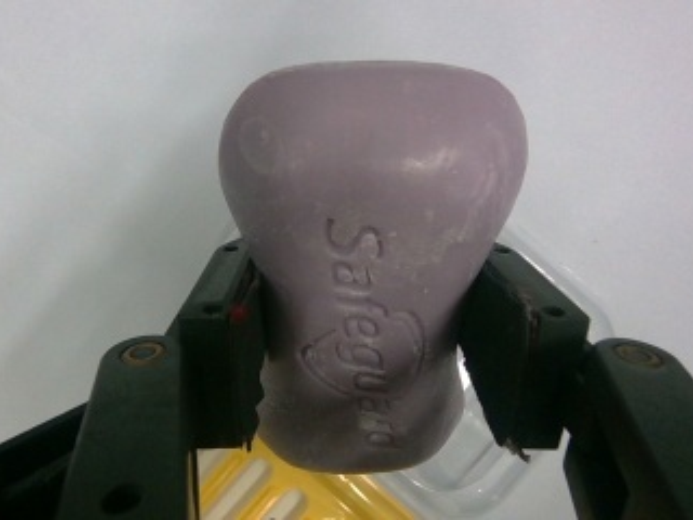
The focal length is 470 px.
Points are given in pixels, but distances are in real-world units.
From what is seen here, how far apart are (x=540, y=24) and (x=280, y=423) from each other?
175 mm

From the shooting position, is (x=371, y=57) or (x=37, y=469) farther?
(x=371, y=57)

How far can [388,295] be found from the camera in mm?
82

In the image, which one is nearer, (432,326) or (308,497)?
(432,326)

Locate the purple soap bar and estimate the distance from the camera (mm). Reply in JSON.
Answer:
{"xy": [369, 284], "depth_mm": 81}

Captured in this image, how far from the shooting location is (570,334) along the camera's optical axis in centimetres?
7.3

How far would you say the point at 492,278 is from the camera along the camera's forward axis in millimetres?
87

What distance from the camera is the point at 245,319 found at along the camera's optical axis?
80 mm

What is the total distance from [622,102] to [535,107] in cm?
3.3

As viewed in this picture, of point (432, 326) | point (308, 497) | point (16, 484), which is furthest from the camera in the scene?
point (308, 497)

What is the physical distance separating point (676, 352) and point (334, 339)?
164 millimetres

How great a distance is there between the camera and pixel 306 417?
0.306 ft

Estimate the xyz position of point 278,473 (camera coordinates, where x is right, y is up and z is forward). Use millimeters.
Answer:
(-26, -81, 177)

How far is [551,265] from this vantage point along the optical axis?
184 millimetres

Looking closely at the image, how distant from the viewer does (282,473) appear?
0.579 feet

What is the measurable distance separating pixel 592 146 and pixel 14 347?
0.241 meters

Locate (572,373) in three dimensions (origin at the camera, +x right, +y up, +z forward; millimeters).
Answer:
(35, -18, 75)

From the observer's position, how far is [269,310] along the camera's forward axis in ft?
0.295
